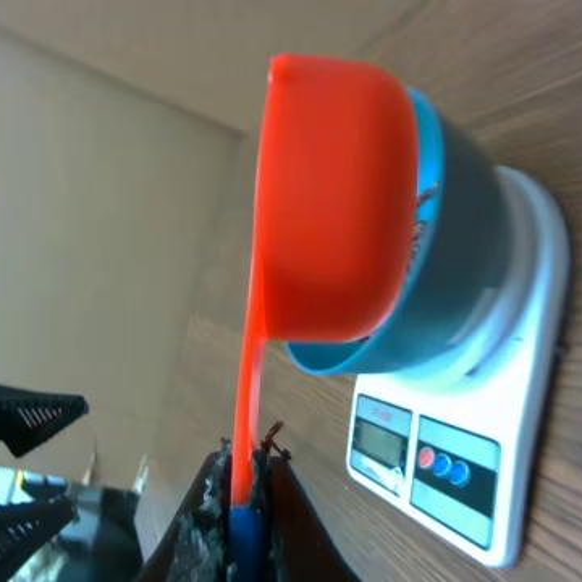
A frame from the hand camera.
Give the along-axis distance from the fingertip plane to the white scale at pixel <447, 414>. 0.172 m.
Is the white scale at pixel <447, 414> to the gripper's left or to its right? Right.
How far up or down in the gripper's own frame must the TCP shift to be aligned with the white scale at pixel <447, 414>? Down by 0.119 m.
